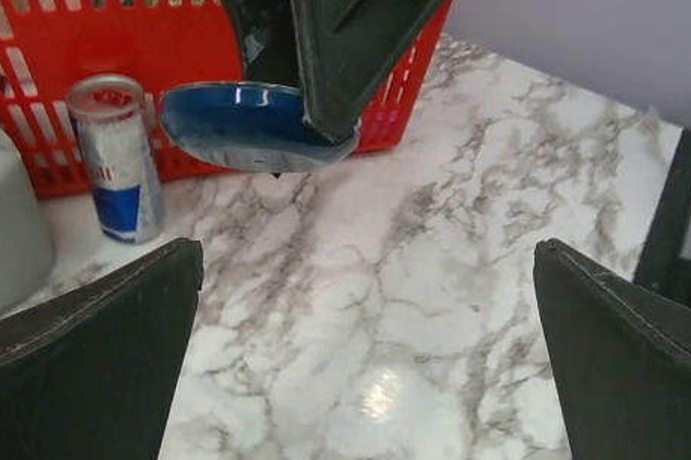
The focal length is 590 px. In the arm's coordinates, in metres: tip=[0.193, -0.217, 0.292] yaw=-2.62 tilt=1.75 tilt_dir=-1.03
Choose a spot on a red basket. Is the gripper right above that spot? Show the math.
Red basket: pixel (6, 24)
Spot straight below the gripper: below the picture
Offset right in the picture ≈ -0.243 m
Offset up in the picture ≈ 0.262 m
Picture right, in the arm's axes = (cos(yaw), sin(yaw)) = (cos(-2.62), sin(-2.62)) = (-0.867, -0.498)
Picture up, in the arm's axes = (-sin(yaw), cos(yaw)) = (0.498, -0.867)
Move = offset right * picture right + offset up * picture up = -0.243 * (-0.867, -0.498) + 0.262 * (0.498, -0.867) = (0.341, -0.106) m
New position = tip + move = (0.193, -0.217) + (0.341, -0.106) = (0.534, -0.323) m
Distance to move = sqrt(0.341^2 + (-0.106)^2) = 0.357 m
Lined up (within 0.02 m)? 0.357 >= 0.02, so no
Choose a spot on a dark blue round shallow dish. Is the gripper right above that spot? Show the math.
Dark blue round shallow dish: pixel (238, 125)
Spot straight below the gripper: below the picture
Offset right in the picture ≈ -0.043 m
Offset up in the picture ≈ 0.057 m
Picture right, in the arm's axes = (cos(yaw), sin(yaw)) = (cos(-2.62), sin(-2.62)) = (-0.867, -0.498)
Picture up, in the arm's axes = (-sin(yaw), cos(yaw)) = (0.498, -0.867)
Move = offset right * picture right + offset up * picture up = -0.043 * (-0.867, -0.498) + 0.057 * (0.498, -0.867) = (0.066, -0.028) m
New position = tip + move = (0.193, -0.217) + (0.066, -0.028) = (0.259, -0.245) m
Distance to move = sqrt(0.066^2 + (-0.028)^2) = 0.072 m
Lined up (within 0.02 m)? 0.072 >= 0.02, so no
